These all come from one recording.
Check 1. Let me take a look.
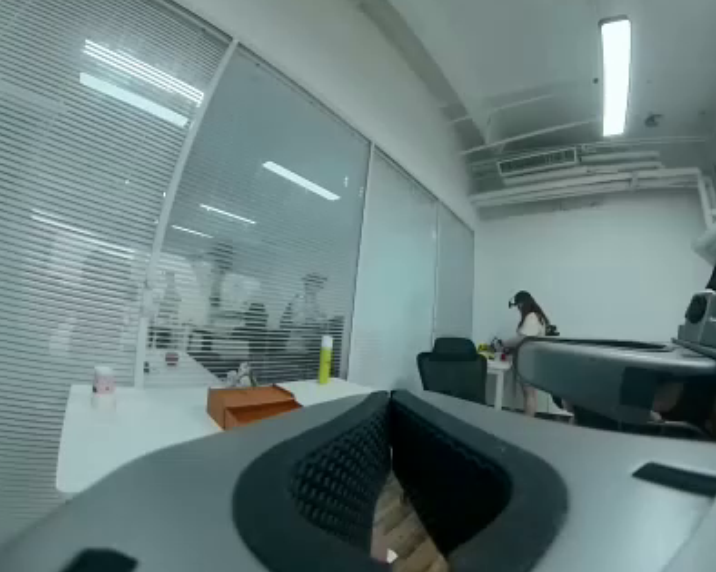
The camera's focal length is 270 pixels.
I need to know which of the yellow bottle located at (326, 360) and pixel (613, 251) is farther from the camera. Pixel (613, 251).
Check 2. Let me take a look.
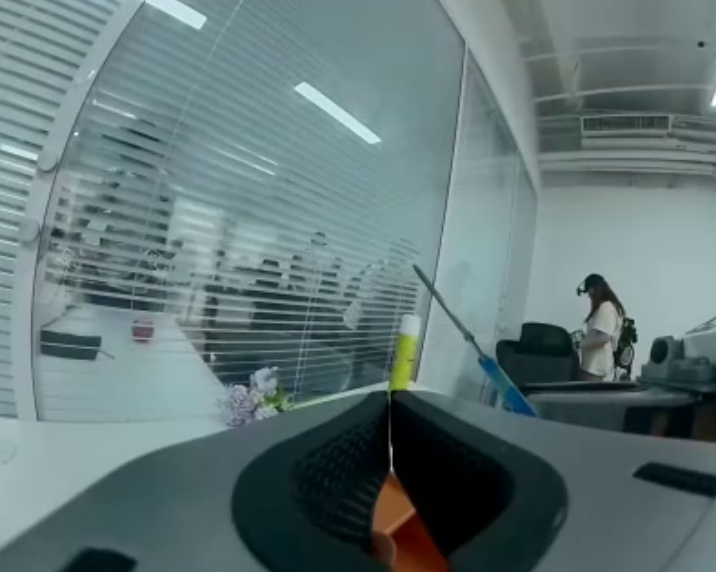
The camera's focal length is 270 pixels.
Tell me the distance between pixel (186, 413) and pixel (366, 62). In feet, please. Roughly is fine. 3 ft.
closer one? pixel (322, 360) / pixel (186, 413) Pixel (186, 413).
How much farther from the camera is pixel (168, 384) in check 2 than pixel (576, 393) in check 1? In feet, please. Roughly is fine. 1 ft.
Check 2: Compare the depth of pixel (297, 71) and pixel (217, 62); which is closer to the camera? Pixel (217, 62).
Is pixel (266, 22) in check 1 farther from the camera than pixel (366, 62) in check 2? Yes.
